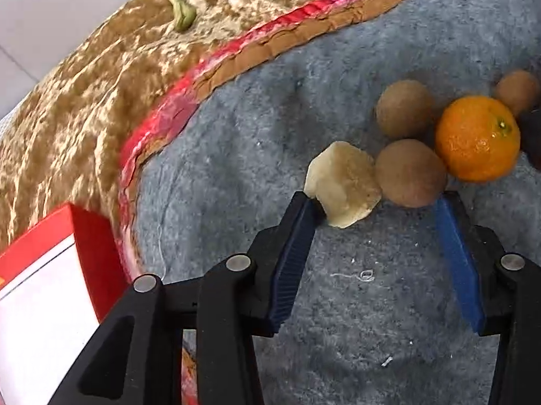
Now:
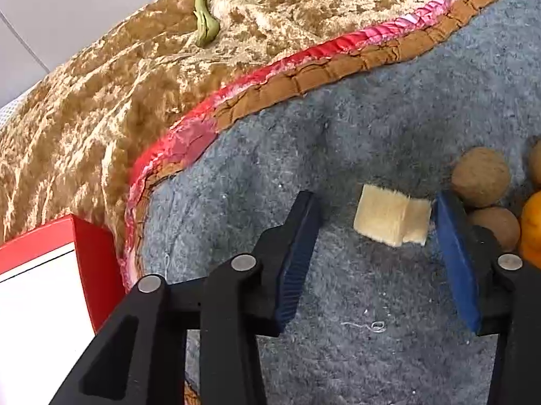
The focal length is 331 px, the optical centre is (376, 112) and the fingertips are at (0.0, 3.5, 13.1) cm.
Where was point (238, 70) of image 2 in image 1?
[214, 46]
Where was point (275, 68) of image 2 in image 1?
[248, 38]
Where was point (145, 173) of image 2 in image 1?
[134, 153]
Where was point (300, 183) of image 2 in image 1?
[277, 138]
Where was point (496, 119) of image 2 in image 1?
[463, 64]
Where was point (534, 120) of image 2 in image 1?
[500, 64]
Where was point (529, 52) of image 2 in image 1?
[490, 0]
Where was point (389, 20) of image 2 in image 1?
out of view
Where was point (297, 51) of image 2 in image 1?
[268, 22]
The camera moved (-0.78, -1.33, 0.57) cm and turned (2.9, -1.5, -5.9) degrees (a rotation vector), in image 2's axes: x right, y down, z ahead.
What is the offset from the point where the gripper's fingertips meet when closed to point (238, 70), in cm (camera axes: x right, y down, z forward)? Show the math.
Match in image 1: (214, 46)
Lens distortion: too large to triangulate
Depth ≈ 14.7 cm
Right of the camera ≈ -6.6 cm
Down from the camera ≈ -2.0 cm
From the fingertips = (right, down, depth) - fingertips = (-6.6, -2.0, 14.7) - (0.0, 3.5, 13.1) = (-6.6, -5.5, 1.6) cm
Would the fingertips close on that exact spot? no
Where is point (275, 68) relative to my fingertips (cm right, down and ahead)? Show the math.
Match in image 1: (248, 38)
Lens distortion: too large to triangulate
Depth ≈ 14.0 cm
Right of the camera = (x - centre x) * depth / focal length = (275 - 376) * 14.0 / 331 = -4.3 cm
Down from the camera = (y - centre y) * depth / focal length = (68 - 112) * 14.0 / 331 = -1.9 cm
From the fingertips = (right, down, depth) - fingertips = (-4.3, -1.9, 14.0) - (0.0, 3.5, 13.1) = (-4.3, -5.4, 0.9) cm
Would the fingertips close on that exact spot? no
